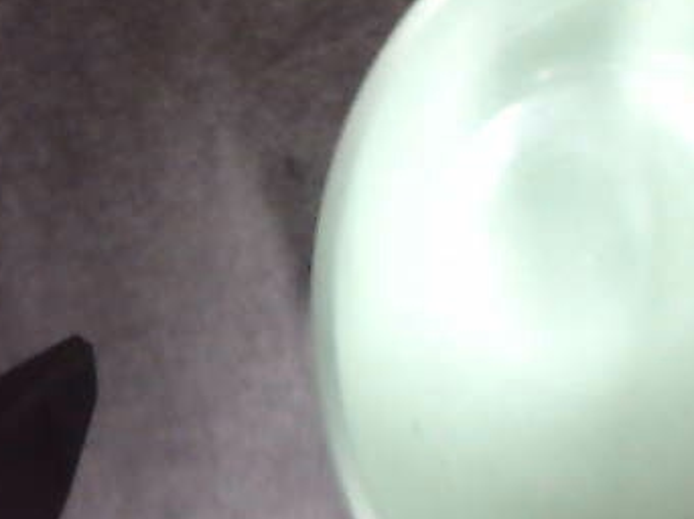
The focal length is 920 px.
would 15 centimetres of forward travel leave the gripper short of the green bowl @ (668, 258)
No.
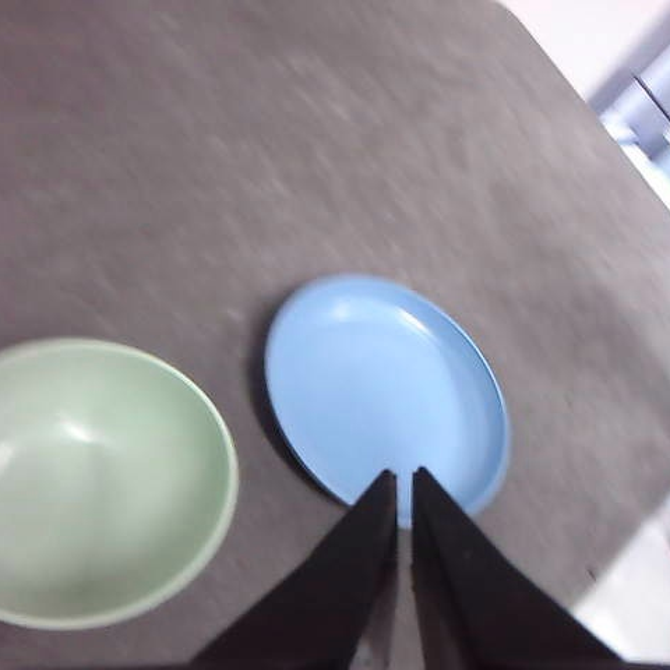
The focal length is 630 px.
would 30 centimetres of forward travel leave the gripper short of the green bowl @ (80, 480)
No.
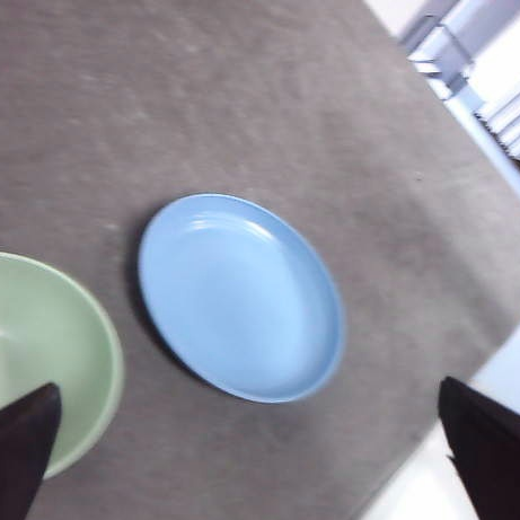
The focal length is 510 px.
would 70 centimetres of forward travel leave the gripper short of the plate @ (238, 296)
No.
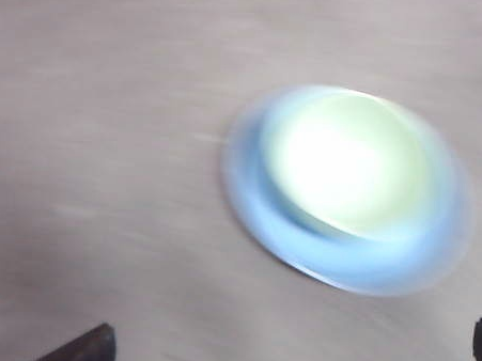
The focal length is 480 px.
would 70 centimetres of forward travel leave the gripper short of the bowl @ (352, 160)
No.
